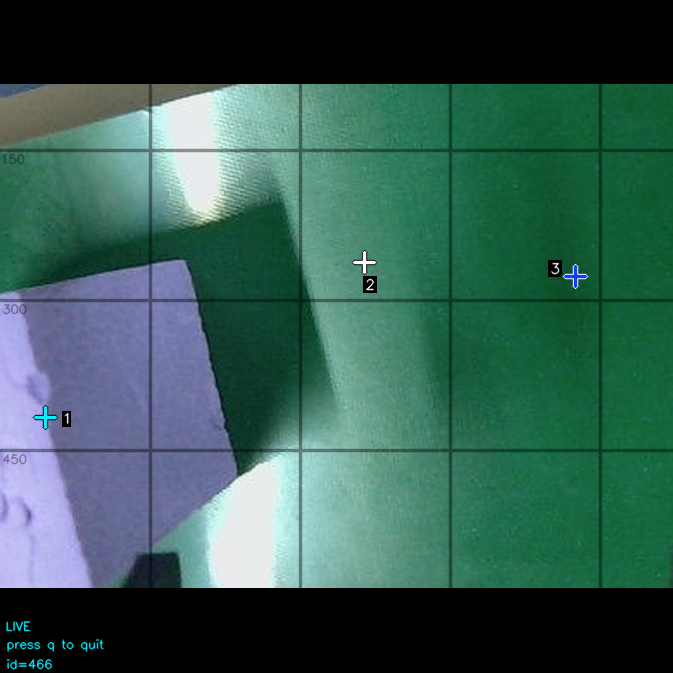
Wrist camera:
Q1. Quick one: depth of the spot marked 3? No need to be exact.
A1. about 179 millimeters

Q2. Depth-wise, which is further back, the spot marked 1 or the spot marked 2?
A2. the spot marked 2

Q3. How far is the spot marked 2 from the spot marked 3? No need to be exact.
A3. about 50 millimeters

